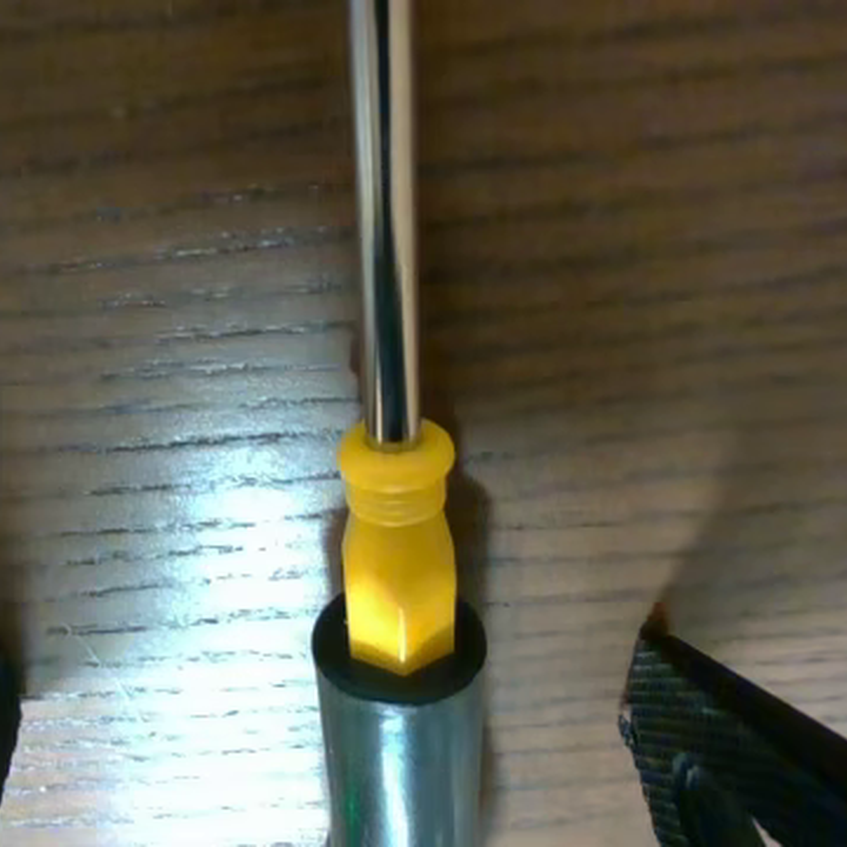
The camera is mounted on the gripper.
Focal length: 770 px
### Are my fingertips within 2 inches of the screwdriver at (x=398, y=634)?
yes

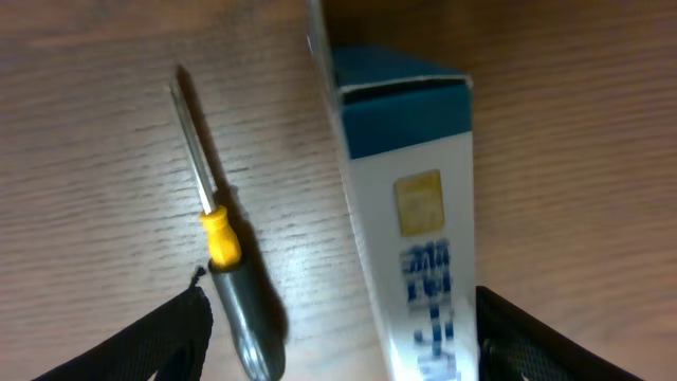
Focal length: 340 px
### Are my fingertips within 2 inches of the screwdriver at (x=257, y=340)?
no

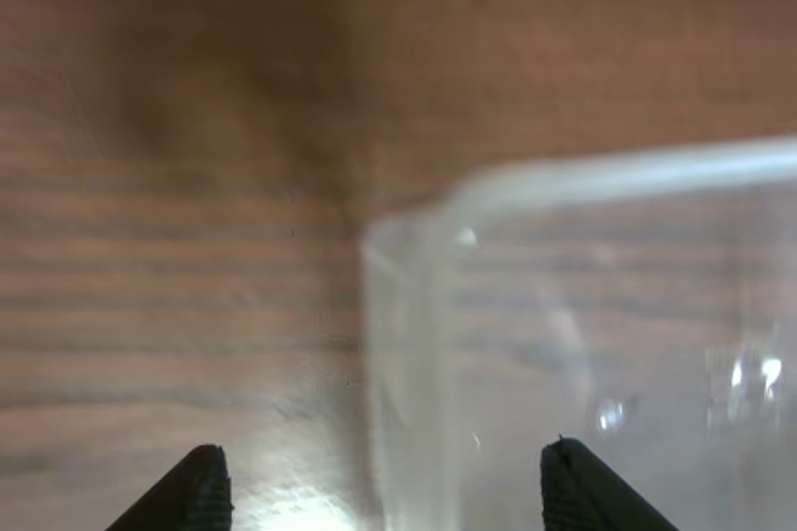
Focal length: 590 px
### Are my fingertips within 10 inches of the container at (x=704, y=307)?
yes

